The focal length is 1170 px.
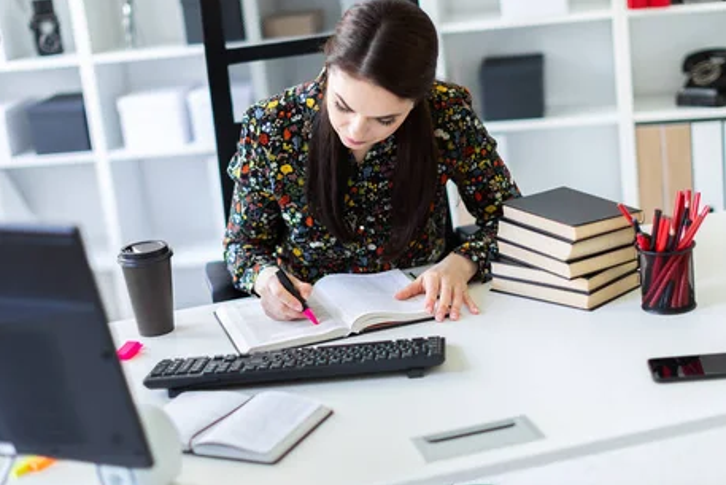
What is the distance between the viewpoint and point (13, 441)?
123cm

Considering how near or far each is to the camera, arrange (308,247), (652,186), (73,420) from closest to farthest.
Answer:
(73,420) < (308,247) < (652,186)

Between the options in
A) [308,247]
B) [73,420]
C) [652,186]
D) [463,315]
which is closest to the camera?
[73,420]

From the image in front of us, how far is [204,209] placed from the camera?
3.78 m

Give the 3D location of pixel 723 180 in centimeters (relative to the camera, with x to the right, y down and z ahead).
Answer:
(100, -17, 324)

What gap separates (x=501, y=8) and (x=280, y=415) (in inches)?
84.5

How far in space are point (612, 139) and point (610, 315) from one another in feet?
6.51

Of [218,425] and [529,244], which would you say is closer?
[218,425]

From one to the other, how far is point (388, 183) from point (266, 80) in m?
1.21

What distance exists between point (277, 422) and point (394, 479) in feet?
0.65

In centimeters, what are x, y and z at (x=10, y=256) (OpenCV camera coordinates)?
(-34, 1, 111)

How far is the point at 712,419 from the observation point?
136 cm

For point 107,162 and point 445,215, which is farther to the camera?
point 107,162

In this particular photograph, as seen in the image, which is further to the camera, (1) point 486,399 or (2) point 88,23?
(2) point 88,23

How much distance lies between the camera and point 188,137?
345cm

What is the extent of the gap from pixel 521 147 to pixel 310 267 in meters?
1.62

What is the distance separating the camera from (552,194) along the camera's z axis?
188 cm

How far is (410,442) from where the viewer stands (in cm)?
136

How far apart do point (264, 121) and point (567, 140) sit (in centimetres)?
175

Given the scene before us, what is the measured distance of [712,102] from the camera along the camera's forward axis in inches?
127

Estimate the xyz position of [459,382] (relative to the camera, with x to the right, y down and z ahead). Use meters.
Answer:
(0.13, 0.18, 1.51)

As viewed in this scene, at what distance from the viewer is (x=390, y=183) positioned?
2.06 meters

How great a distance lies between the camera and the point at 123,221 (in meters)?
3.55
